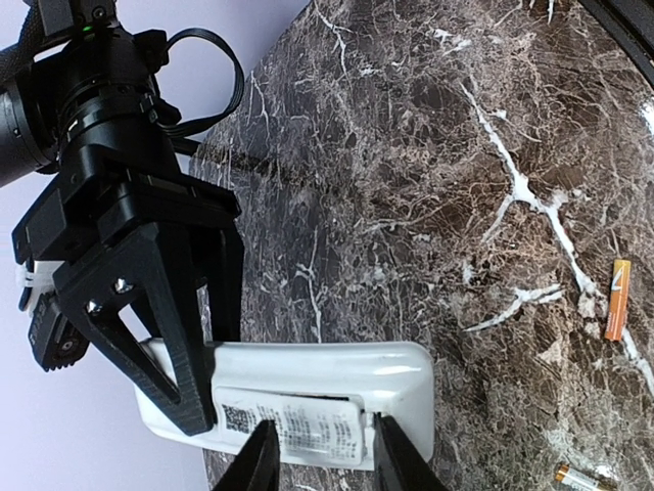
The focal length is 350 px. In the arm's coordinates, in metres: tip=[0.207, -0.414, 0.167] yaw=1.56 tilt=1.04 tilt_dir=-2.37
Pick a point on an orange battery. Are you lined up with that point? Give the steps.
Orange battery: at (620, 266)
Spot straight below the gripper: (356, 425)
Error right in the image ≈ 0.072 m
Error up in the image ≈ 0.051 m
Image right, in the arm's axes = (cos(yaw), sin(yaw)) = (cos(1.56), sin(1.56)) = (0.011, 1.000)
Image up, in the arm's axes = (-sin(yaw), cos(yaw)) = (-1.000, 0.011)
Move = error right * image right + error up * image up = 0.072 * (0.011, 1.000) + 0.051 * (-1.000, 0.011) = (-0.050, 0.073) m
Target = tip + move = (0.207, -0.414) + (-0.050, 0.073) = (0.157, -0.341) m
Distance to move = sqrt((-0.050)^2 + 0.073^2) = 0.088 m
Lined up (within 0.02 m)? 0.088 >= 0.02, so no
